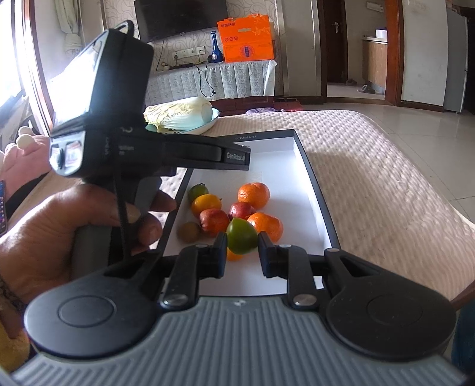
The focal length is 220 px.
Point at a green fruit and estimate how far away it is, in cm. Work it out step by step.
Position in the image: (200, 189)
Opposite edges: (188, 196), (206, 187)
Span in pixels = √((206 - 188)² + (196 - 187)²) = 20 px
Actual span ≈ 2.9 cm
Depth = focal length × actual span / span in pixels = 220 × 2.9 / 20 = 31.9 cm
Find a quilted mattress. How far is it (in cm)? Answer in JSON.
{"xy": [389, 217], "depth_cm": 24.2}
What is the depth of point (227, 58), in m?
1.618
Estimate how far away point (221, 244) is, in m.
0.105
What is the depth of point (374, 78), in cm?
255.2
